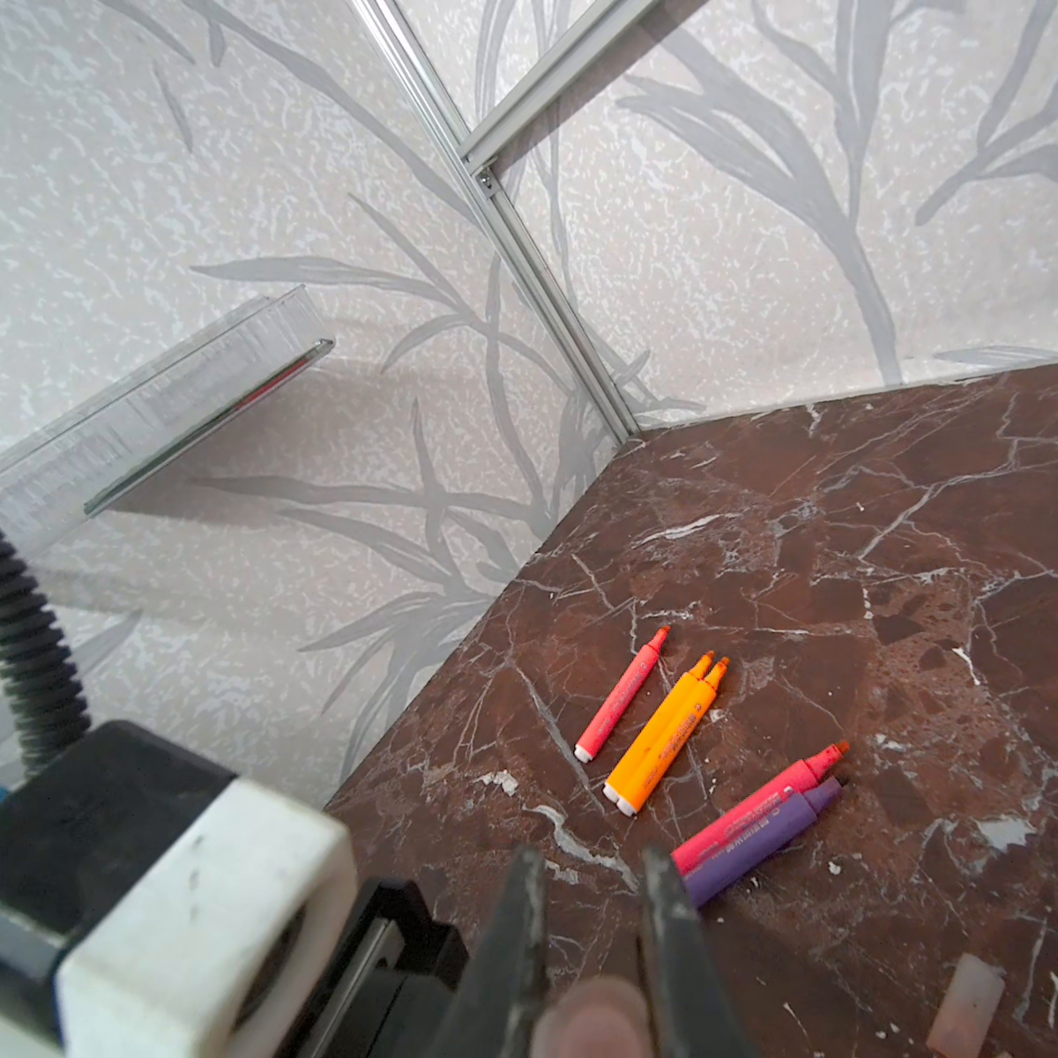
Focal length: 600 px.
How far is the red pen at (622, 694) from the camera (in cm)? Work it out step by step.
Actual size ≈ 12.2 cm
Edge pixels: (580, 759), (667, 626)
Size in the image = √((667 - 580)² + (759 - 626)²) = 159 px
Depth = focal length · actual size / size in the image = 600 · 12.2 / 159 = 46.0 cm
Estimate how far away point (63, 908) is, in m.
0.075
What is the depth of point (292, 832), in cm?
9.0
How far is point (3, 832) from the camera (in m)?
0.081
